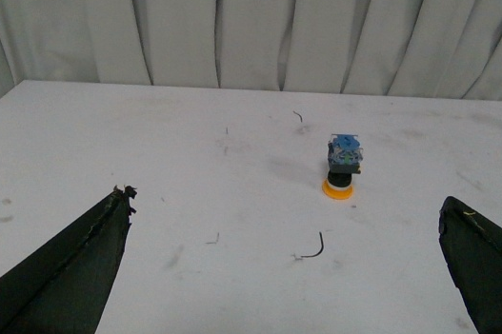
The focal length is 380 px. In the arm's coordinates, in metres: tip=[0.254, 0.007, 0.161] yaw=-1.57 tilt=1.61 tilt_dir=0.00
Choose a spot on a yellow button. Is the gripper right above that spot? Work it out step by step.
Yellow button: at (342, 164)
Spot straight below the gripper: below the picture
Error right in the picture: about 0.114 m
Error up in the picture: about 0.287 m
Picture right, in the arm's axes = (cos(yaw), sin(yaw)) = (cos(-1.57), sin(-1.57)) = (0.001, -1.000)
Picture up, in the arm's axes = (-sin(yaw), cos(yaw)) = (1.000, 0.001)
Move = error right * picture right + error up * picture up = 0.114 * (0.001, -1.000) + 0.287 * (1.000, 0.001) = (0.287, -0.114) m
New position = tip + move = (0.254, 0.007) + (0.287, -0.114) = (0.541, -0.107) m
Distance to move = sqrt(0.287^2 + (-0.114)^2) = 0.309 m
Lined up (within 0.02 m)? 0.309 >= 0.02, so no
